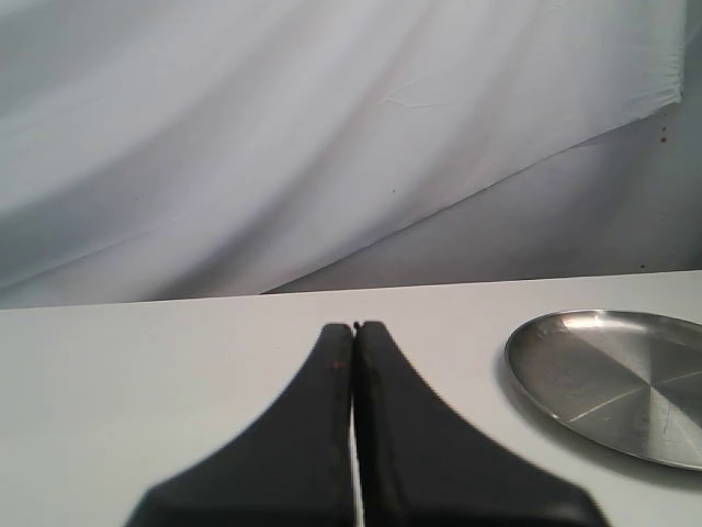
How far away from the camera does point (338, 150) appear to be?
679mm

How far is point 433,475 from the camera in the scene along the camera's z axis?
61 millimetres

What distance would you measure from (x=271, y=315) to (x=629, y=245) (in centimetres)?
54.0

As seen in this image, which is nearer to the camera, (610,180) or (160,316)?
(160,316)

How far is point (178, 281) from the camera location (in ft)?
2.329

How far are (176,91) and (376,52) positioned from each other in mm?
237

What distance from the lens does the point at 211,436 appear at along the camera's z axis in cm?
36.5

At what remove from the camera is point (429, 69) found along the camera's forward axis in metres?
0.656

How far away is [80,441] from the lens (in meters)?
0.369

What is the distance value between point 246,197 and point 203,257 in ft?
0.326

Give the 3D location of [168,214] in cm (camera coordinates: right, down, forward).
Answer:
(-22.6, -3.1, 67.7)

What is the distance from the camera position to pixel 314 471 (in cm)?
6.1

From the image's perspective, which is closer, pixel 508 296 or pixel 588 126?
pixel 508 296

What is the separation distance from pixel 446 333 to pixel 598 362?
125 mm

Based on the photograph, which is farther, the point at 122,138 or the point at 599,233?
the point at 599,233

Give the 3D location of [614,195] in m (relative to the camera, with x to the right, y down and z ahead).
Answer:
(0.366, -0.059, 0.750)

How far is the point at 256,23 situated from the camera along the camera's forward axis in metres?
0.608

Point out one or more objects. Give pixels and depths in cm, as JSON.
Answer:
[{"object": "plate", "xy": [614, 379], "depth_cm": 40.3}]
